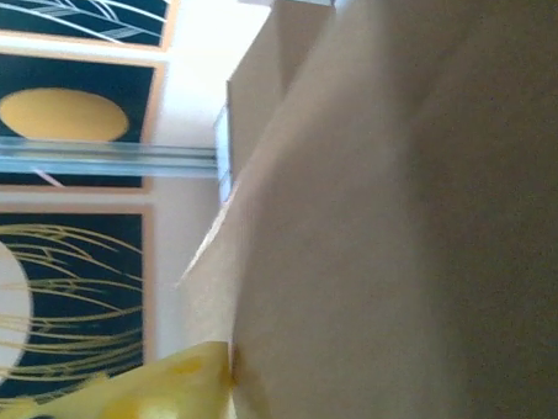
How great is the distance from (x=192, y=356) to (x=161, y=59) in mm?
566

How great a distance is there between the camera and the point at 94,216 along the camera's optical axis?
767 millimetres

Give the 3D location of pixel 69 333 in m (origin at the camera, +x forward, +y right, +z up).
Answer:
(0.702, -0.307, -0.181)

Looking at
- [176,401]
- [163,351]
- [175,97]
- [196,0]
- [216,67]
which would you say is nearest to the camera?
[176,401]

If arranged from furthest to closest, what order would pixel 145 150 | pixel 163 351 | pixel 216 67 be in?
pixel 145 150, pixel 163 351, pixel 216 67

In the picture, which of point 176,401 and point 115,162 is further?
point 115,162

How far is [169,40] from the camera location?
22.04 inches

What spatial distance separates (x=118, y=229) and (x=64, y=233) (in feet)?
0.270

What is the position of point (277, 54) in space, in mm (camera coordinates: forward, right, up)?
(369, -1, 119)

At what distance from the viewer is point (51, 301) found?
0.707m

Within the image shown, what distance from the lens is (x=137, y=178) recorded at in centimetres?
81.2

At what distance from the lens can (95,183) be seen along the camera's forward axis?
785 millimetres

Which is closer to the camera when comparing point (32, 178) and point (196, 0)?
point (196, 0)

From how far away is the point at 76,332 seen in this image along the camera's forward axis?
0.707 metres

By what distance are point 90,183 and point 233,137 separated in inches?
15.82

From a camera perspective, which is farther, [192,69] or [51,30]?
[192,69]

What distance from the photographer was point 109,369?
0.705 metres

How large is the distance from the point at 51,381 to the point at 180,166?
14.94 inches

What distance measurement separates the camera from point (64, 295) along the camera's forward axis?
28.21 inches

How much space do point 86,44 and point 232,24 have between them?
17.3 centimetres

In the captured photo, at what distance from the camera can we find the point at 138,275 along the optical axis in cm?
76.1

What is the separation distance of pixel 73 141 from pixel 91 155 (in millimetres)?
37

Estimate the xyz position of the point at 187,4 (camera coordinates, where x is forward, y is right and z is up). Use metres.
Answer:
(0.507, -0.098, 0.220)
